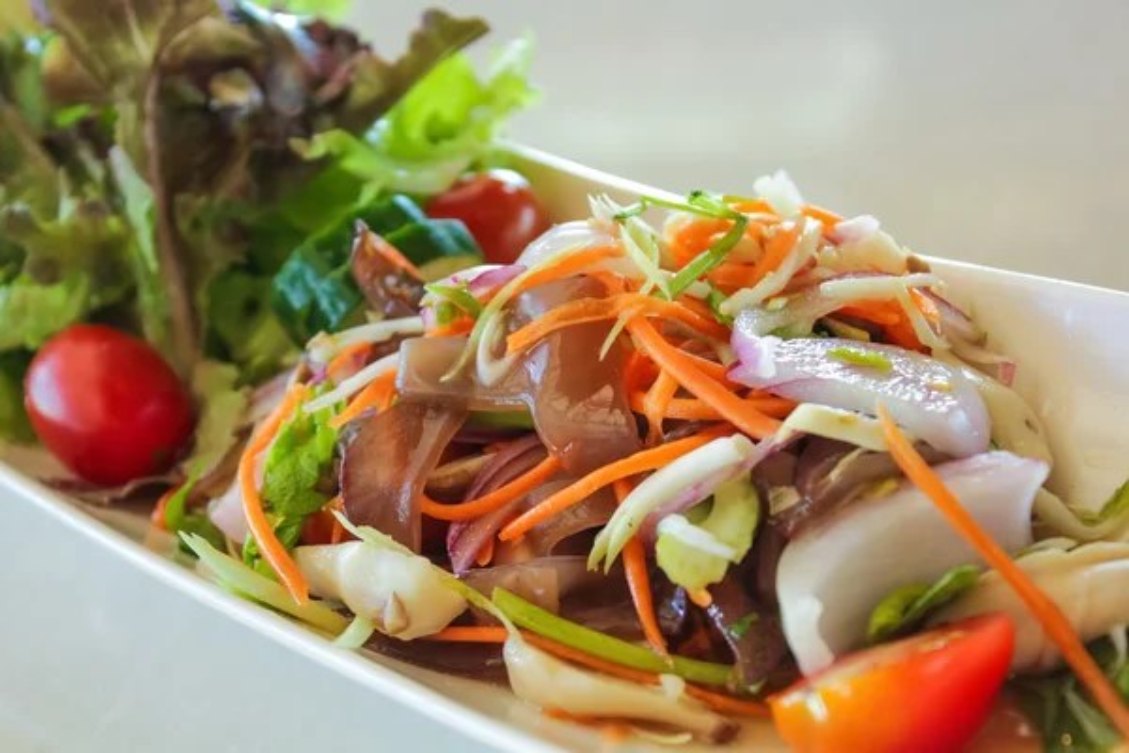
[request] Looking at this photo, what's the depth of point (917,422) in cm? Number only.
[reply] 22.9
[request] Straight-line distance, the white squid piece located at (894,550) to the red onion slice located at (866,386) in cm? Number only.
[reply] 2.5
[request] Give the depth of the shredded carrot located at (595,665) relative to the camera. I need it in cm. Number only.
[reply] 23.3
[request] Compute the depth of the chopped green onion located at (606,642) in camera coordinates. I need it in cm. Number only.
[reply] 23.3
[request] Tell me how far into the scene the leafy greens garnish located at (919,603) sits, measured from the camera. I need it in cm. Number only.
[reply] 22.1
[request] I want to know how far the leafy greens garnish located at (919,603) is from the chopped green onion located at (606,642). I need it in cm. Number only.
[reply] 4.5
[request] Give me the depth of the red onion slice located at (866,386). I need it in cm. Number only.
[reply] 23.3
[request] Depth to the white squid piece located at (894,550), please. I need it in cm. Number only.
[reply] 22.2
